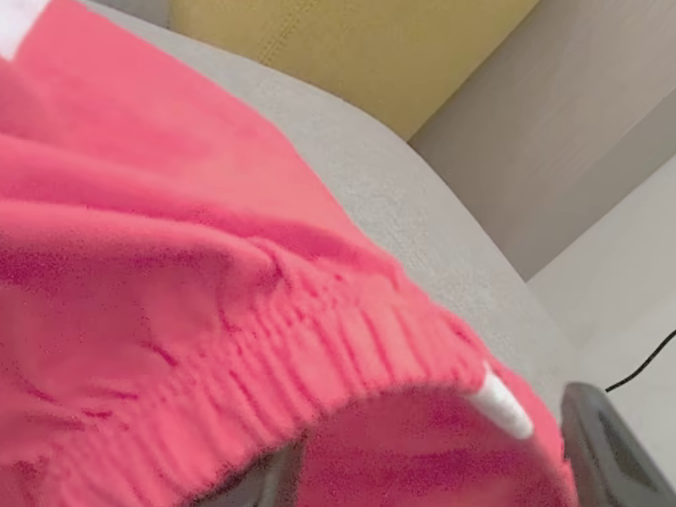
Question: how far away is the spot at (666, 132) from the camera in this shot
In cm, please.
Answer: 75.6cm

Question: depth from camera for the spot at (427, 66)
In cm, please.
Answer: 75.1cm

Question: Depth estimate for the spot at (667, 324), please. In cm, please.
Answer: 80.8cm

Question: What distance separates the spot at (663, 158) from the camera, in cm?
Answer: 81.4cm

Question: What depth would a depth sensor at the camera report for the spot at (655, 207), in cm?
Answer: 83.2cm

Question: How much distance separates the camera from the spot at (574, 183), in cm?
Answer: 74.2cm

Question: Tell me the distance between the spot at (663, 158) and the spot at (655, 207). In cm, please.
Answer: 6.4cm

